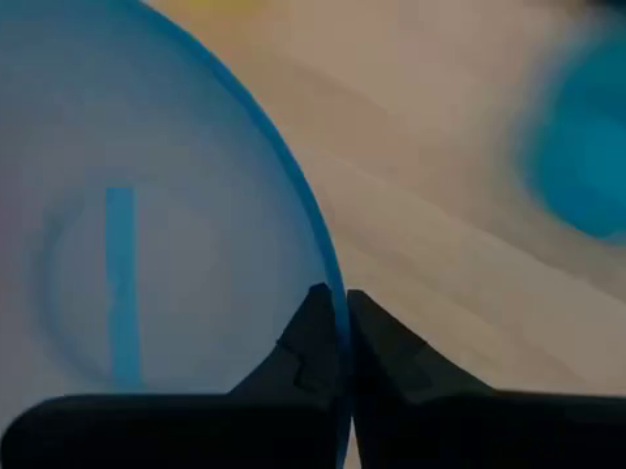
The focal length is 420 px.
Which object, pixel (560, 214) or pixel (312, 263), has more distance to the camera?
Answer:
pixel (560, 214)
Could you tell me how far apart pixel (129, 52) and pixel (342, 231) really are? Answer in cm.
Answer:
15.0cm
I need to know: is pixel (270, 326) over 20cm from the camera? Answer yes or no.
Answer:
no
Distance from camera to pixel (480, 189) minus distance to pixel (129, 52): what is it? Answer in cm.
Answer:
11.6cm
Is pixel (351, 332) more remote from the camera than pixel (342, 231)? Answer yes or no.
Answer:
no
